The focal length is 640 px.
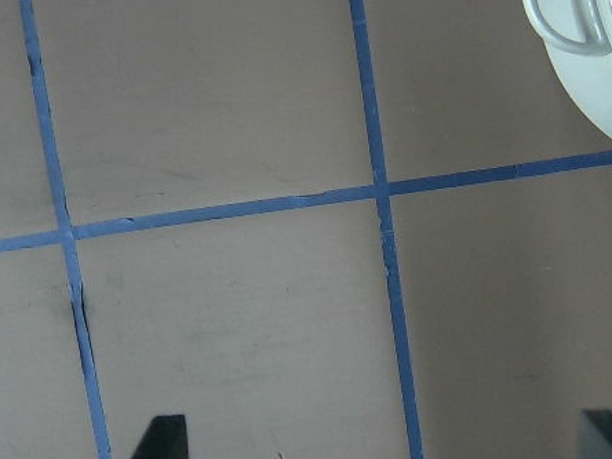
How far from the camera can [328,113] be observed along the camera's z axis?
0.456 metres

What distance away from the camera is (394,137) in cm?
45.4

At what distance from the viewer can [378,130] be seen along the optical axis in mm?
454

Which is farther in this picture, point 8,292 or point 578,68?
point 8,292

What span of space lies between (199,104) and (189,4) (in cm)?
7.1

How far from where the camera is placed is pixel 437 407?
0.480 metres

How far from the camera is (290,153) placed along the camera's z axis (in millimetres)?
463

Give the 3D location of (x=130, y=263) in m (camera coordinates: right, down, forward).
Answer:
(-0.132, 0.026, 0.486)

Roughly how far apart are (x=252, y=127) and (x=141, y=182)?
0.093 meters

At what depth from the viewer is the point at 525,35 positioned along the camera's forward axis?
1.427ft

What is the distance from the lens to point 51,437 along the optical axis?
20.19 inches

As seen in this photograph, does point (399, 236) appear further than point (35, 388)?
No

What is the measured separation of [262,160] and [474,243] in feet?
0.544

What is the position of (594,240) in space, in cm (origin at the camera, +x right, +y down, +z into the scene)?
(20.7, 0.8, 45.1)

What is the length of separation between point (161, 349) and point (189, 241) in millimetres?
86

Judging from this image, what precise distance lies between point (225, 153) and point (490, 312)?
226mm

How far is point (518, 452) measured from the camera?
0.479 meters

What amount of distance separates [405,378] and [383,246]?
0.101 metres

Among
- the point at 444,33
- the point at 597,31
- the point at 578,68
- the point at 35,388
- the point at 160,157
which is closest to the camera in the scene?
the point at 597,31

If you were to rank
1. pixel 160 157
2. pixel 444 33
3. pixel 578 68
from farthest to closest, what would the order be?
pixel 160 157 → pixel 444 33 → pixel 578 68

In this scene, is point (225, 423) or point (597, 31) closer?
point (597, 31)

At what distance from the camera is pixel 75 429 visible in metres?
0.510

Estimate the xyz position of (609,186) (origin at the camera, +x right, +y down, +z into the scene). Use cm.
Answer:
(21.6, -3.0, 44.5)
